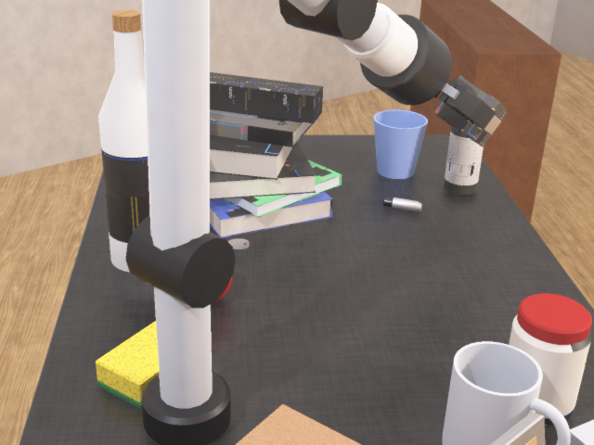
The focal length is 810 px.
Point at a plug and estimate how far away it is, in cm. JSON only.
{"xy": [403, 204], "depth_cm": 113.1}
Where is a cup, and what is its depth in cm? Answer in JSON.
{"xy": [398, 142], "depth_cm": 119.8}
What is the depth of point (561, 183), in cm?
310.6
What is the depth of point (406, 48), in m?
0.792
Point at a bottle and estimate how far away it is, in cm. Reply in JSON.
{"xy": [125, 137], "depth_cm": 89.0}
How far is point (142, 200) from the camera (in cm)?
92.8
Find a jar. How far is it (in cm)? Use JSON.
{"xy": [554, 346], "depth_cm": 70.9}
